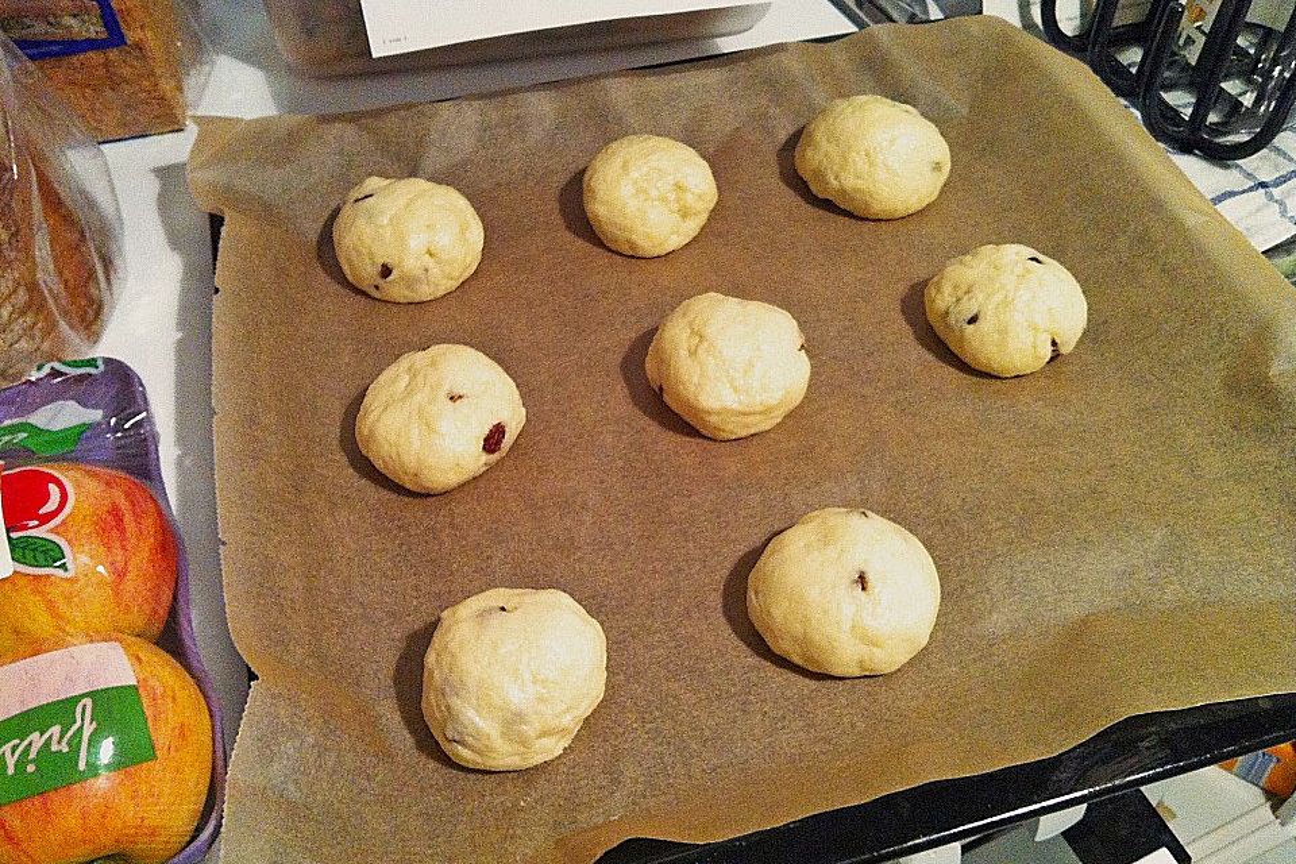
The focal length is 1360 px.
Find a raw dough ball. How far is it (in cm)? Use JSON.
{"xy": [844, 593], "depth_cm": 49.0}
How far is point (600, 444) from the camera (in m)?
0.557
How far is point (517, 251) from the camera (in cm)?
62.1
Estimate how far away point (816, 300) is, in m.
0.605
